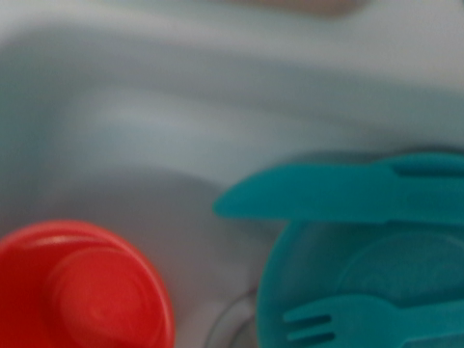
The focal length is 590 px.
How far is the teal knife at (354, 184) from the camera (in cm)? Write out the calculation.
True size ≈ 1.7 cm
Opposite edges: (353, 221), (355, 165)
Size in pixels = √((355 − 353)² + (221 − 165)²) = 56 px
Depth = focal length × true size / size in pixels = 590 × 1.7 / 56 = 17.9 cm
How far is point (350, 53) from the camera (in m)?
0.132
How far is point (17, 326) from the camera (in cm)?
18.0
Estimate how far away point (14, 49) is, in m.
0.145
